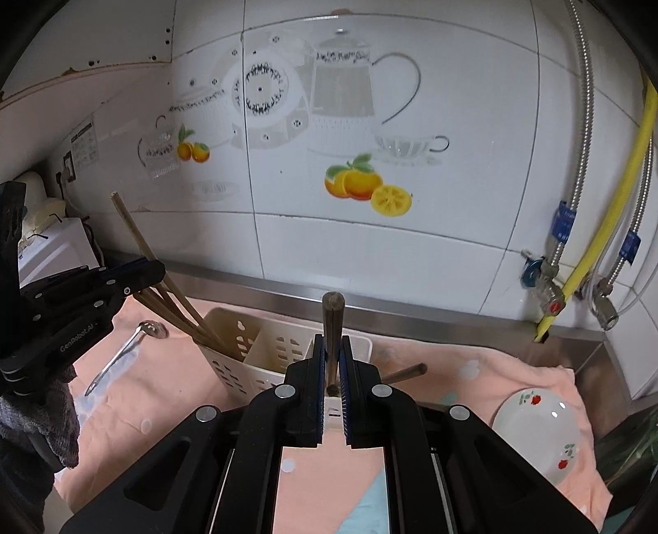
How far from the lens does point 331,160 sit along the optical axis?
25.5 cm

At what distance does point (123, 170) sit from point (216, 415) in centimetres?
50.1

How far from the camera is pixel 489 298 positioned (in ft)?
0.983

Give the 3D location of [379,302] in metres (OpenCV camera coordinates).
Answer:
(0.071, 0.032, 0.344)

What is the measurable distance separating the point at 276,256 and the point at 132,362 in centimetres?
34.6

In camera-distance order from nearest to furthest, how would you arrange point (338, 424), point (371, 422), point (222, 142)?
point (371, 422) → point (222, 142) → point (338, 424)

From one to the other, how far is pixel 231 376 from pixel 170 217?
0.286 metres

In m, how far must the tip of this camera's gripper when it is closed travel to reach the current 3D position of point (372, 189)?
0.197

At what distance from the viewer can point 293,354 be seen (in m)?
0.304

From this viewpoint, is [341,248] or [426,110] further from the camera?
[341,248]

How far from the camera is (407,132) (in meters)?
0.215

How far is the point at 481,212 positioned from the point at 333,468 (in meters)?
0.357

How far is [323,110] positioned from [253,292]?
271mm

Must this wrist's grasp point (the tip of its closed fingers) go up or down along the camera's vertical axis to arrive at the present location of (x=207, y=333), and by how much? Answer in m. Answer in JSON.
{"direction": "down", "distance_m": 0.023}

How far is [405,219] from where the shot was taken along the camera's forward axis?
10.78 inches

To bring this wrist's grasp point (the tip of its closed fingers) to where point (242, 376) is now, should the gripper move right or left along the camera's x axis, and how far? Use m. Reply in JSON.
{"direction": "left", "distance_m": 0.096}

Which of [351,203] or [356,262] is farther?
[356,262]

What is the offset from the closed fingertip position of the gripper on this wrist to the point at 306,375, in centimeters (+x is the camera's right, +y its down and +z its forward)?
(-0.9, -0.1, -4.0)

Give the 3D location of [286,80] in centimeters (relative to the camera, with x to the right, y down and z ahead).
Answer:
(-4.5, -21.4, 20.7)

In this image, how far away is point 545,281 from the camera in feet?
0.709

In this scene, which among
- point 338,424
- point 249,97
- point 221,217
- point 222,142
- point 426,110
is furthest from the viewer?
point 221,217

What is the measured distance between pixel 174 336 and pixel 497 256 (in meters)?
0.544

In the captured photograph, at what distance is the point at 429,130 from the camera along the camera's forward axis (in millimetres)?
207

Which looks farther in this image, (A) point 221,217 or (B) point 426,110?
(A) point 221,217

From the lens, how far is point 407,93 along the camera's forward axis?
0.623ft

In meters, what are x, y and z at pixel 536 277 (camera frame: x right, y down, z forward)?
(0.262, -0.002, 0.239)

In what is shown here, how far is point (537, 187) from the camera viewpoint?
197mm
